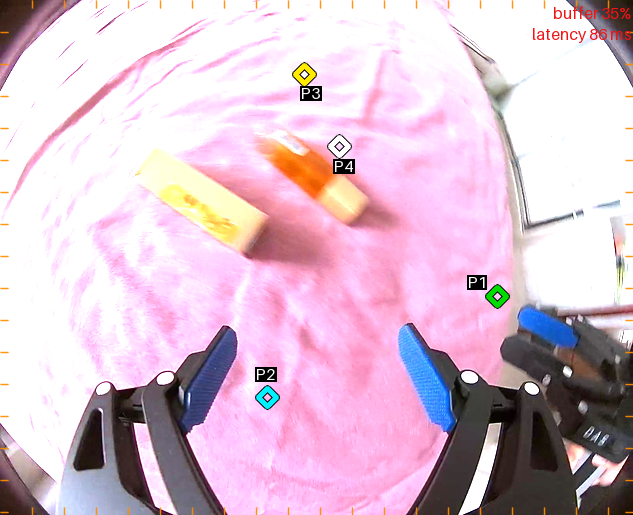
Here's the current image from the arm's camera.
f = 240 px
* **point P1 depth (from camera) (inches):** 12.5
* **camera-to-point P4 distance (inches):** 9.9
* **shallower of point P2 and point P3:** point P2
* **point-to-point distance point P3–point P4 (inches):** 5.1
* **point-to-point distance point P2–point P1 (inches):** 14.5
